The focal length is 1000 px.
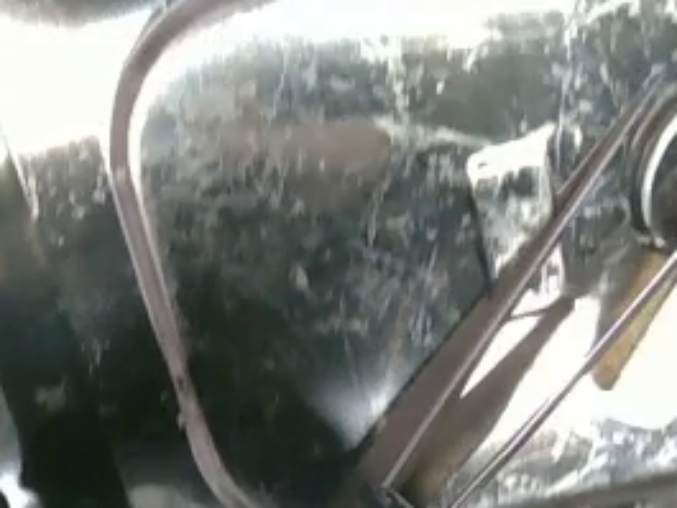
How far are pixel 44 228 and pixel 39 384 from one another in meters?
0.025

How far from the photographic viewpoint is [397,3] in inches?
5.76

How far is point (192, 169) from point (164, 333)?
1.03 inches

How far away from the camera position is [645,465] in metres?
0.162

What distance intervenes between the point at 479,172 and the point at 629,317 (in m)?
0.033

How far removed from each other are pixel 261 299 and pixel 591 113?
0.056m

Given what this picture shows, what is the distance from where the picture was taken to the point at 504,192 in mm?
152

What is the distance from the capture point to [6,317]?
0.500 feet

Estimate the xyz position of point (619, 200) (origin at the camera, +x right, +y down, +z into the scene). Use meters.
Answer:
(0.041, -0.008, 0.153)

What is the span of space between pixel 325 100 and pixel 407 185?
0.017 metres

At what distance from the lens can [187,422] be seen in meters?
0.158

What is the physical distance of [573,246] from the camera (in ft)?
0.506

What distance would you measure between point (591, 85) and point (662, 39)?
0.038 ft

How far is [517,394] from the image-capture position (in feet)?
0.521

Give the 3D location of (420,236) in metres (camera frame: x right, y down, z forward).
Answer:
(0.012, -0.002, 0.153)

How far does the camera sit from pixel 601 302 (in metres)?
0.156

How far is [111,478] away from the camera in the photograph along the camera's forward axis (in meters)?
0.159

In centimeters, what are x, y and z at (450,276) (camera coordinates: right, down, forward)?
(1.7, 0.4, 15.5)
